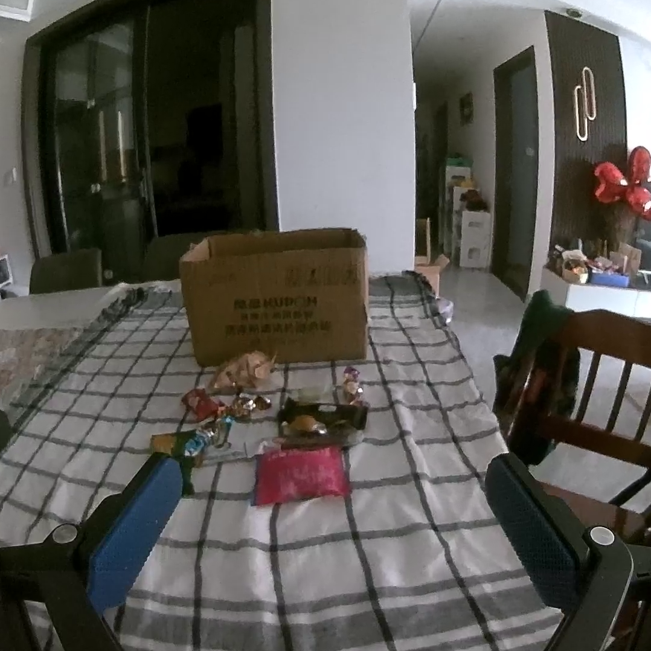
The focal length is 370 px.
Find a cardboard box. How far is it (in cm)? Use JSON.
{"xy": [289, 297], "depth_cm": 44.0}
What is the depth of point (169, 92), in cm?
140.2
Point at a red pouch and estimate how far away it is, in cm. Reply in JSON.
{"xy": [285, 474], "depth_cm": 28.5}
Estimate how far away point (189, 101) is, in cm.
144.2
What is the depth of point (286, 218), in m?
1.539
